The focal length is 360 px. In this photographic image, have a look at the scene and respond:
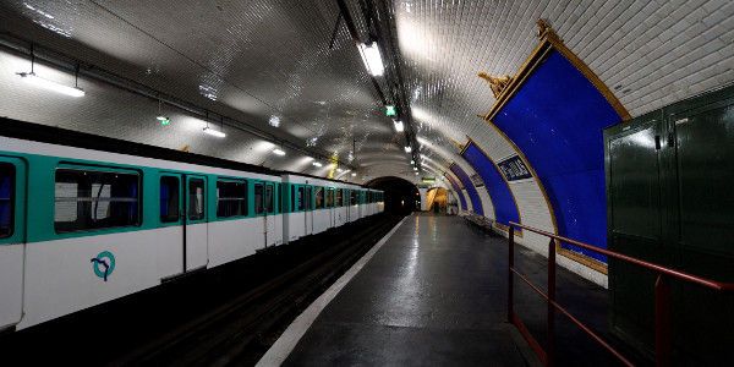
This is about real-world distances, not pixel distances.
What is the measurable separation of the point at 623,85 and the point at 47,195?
23.0 feet

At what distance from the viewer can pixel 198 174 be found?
7.25 meters

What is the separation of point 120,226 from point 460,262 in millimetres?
6929

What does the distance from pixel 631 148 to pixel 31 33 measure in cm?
1002

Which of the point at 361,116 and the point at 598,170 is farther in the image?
the point at 361,116

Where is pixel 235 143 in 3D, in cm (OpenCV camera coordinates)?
(-622, -188, 1720)

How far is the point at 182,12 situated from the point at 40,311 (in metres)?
5.13

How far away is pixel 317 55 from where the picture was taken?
8922 mm

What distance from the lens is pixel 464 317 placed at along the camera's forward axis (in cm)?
477

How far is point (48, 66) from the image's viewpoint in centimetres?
791

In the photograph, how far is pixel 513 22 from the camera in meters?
5.29

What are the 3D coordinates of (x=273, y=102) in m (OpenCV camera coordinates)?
(-3.19, -2.78, 12.41)

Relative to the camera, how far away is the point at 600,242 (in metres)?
6.79

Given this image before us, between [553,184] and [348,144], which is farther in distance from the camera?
[348,144]

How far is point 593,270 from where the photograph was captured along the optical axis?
6.66 meters

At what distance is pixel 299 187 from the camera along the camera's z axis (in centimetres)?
1277

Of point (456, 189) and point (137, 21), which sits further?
point (456, 189)

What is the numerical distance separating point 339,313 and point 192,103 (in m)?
9.73

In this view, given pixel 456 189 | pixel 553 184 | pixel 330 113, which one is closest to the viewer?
pixel 553 184

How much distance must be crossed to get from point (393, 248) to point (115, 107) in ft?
30.4

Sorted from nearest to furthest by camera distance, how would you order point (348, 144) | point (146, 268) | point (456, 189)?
point (146, 268) < point (348, 144) < point (456, 189)

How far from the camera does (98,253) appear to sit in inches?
192

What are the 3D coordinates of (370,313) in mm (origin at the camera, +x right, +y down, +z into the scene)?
(42, 1779, 4965)
